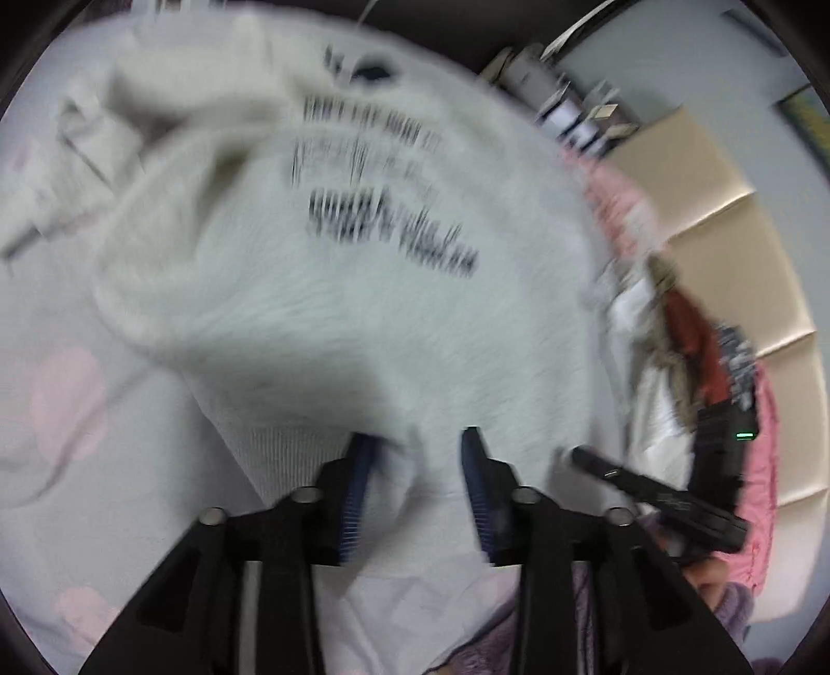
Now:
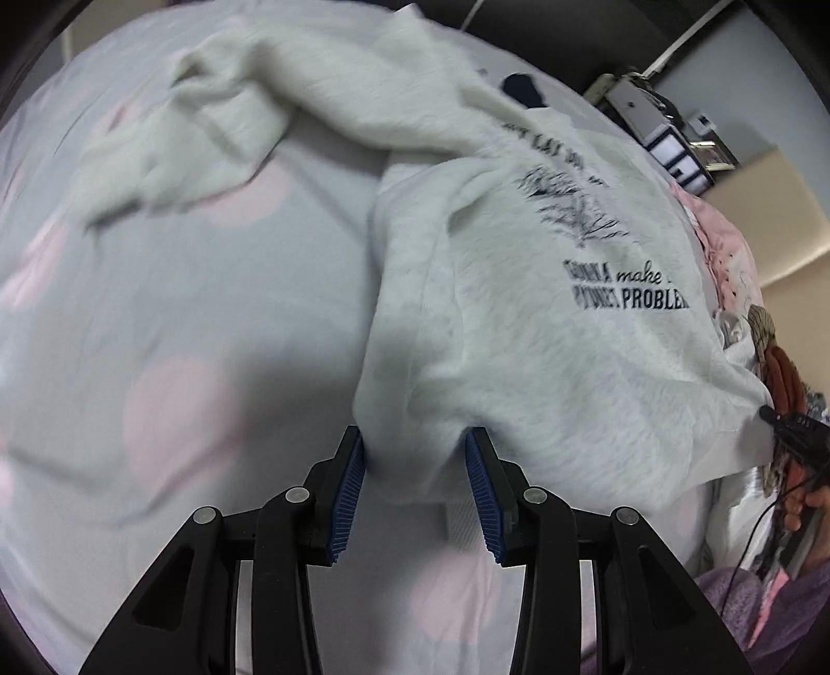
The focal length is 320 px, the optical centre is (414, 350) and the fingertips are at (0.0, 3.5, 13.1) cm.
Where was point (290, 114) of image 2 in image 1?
[146, 132]
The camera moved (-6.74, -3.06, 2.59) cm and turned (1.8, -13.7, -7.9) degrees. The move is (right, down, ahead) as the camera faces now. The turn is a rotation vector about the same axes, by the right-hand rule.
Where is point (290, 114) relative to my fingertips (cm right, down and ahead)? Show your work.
Match in image 1: (146, 132)
Lens distortion: too large to triangulate
Depth ≈ 18.9 cm
Right of the camera ≈ -9.8 cm
Down from the camera ≈ -18.8 cm
From the fingertips = (right, down, depth) - fingertips = (-9.8, -18.8, 18.9) - (0.0, 3.5, 13.1) = (-9.8, -22.3, 5.8) cm
Is that point where the fingertips would close? no
